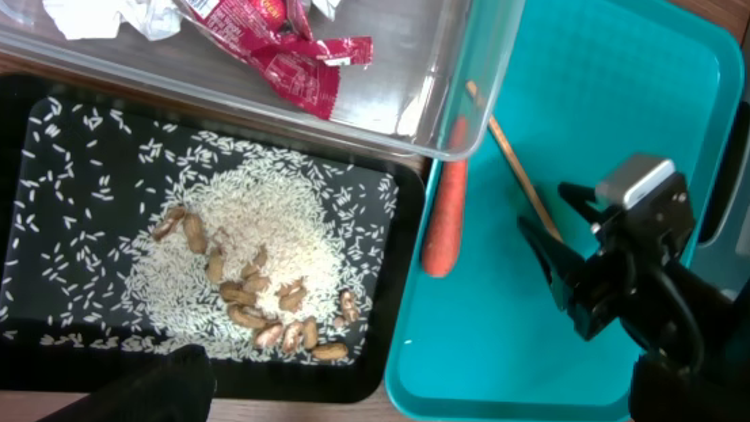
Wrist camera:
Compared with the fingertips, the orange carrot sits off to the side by 1.5 cm right.
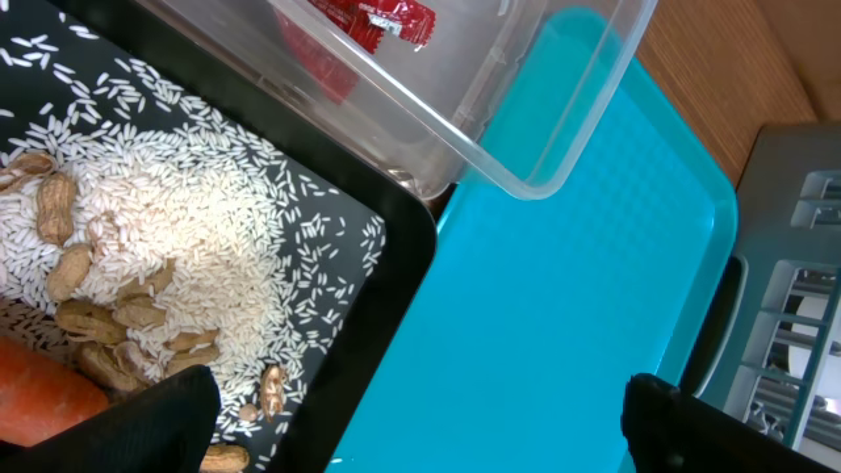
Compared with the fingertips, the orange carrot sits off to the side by 14.0 cm left.
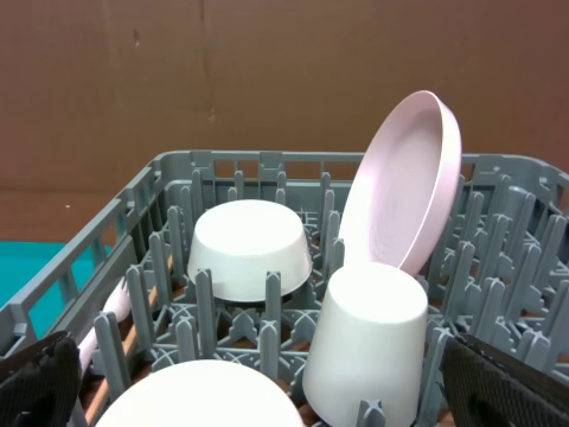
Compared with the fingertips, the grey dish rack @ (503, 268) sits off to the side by 24.8 cm right.
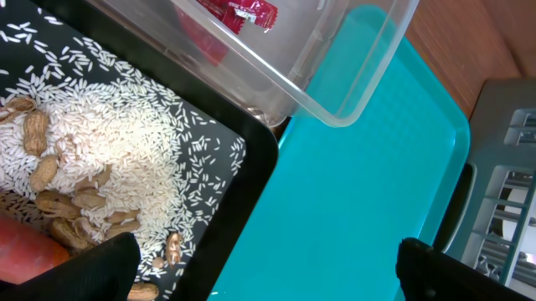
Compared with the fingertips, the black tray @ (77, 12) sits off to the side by 11.9 cm left.
